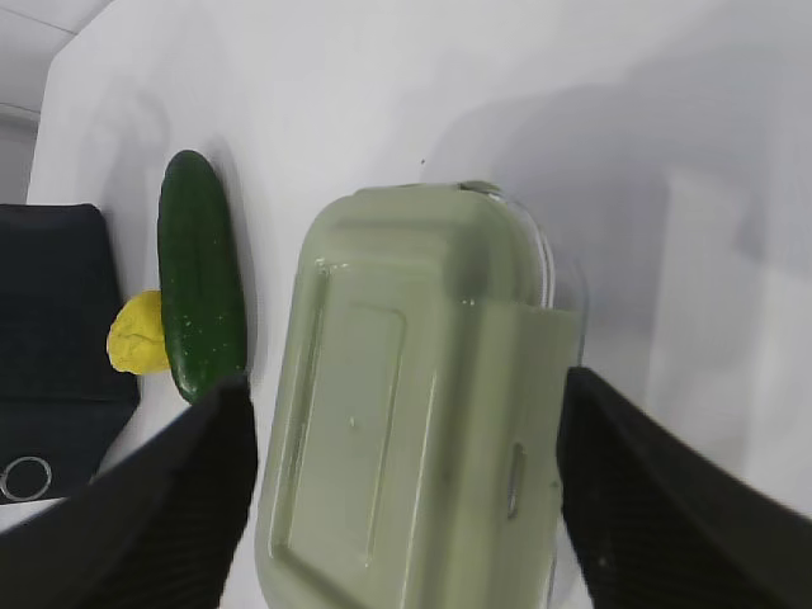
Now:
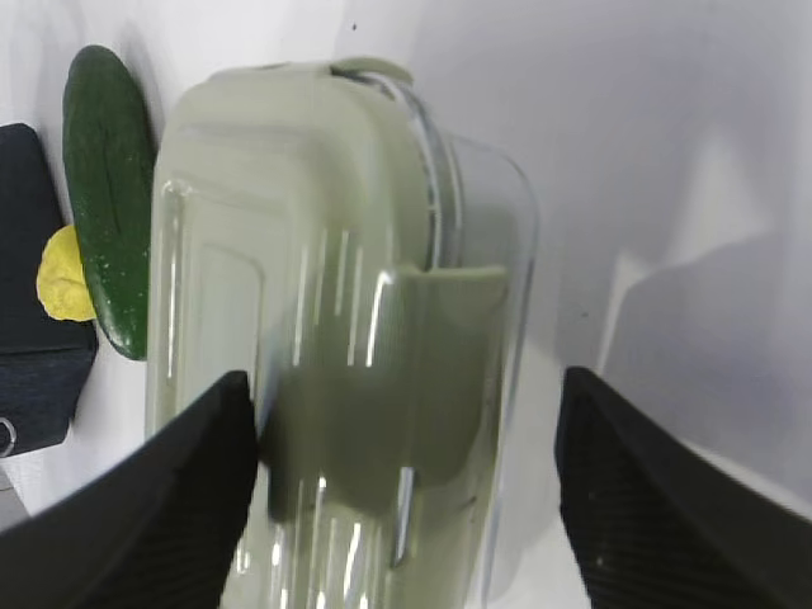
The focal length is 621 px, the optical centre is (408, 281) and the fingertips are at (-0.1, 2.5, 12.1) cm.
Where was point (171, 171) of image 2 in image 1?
[322, 251]
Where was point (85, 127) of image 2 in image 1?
[180, 213]
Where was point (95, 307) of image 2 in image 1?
[171, 358]
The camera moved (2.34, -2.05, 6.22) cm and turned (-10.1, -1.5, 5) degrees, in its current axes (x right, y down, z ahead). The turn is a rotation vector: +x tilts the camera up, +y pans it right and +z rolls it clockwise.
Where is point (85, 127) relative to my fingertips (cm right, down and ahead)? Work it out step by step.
Match in image 1: (180, 213)
Lens distortion: small
Corrected for the turn = (180, 213) rotated by (10.1, 1.5, -5) degrees = (181, 120)
Disparity in x = 181 - 85 = 96 px
Pixels from centre = 181 - 408 = -227 px
Depth = (focal length * move right - pixels from centre * move ahead) / disparity = (621 * 2.34 - (-227) * 6.22) / 96 = (1453.14 - (-1411.94)) / 96 = 2865.08 / 96 = 29.8 cm
Right of the camera: about -15.3 cm
Down from the camera: about -7.3 cm
Offset = (right, down, depth) - fingertips = (-15.3, -7.3, 29.8) - (-0.1, 2.5, 12.1) = (-15.2, -9.8, 17.7) cm
Would the fingertips close on that exact spot? no
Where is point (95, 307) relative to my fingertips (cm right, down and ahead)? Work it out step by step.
Match in image 1: (171, 358)
Lens distortion: small
Corrected for the turn = (171, 358) rotated by (10.1, 1.5, -5) degrees = (194, 267)
Disparity in x = 194 - 95 = 99 px
Pixels from centre = 194 - 408 = -214 px
Depth = (focal length * move right - pixels from centre * move ahead) / disparity = (621 * 2.34 - (-214) * 6.22) / 99 = (1453.14 - (-1331.08)) / 99 = 2784.22 / 99 = 28.1 cm
Right of the camera: about -14.0 cm
Down from the camera: about 1.2 cm
Offset = (right, down, depth) - fingertips = (-14.0, 1.2, 28.1) - (-0.1, 2.5, 12.1) = (-13.9, -1.3, 16.0) cm
Would the fingertips close on that exact spot? no
